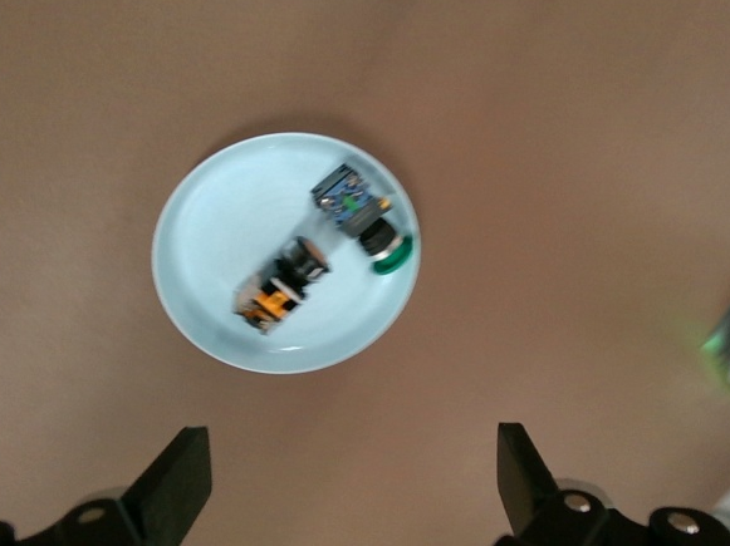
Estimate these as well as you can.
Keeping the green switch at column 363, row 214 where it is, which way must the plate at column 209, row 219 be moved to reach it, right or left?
Right.
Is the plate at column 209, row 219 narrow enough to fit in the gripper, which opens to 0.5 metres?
Yes.
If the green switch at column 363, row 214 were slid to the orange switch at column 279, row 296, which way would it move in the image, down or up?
Down.
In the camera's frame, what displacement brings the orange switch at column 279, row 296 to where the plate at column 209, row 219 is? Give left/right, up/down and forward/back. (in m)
Left: 0.050 metres, then up: 0.053 metres, then forward: 0.006 metres.
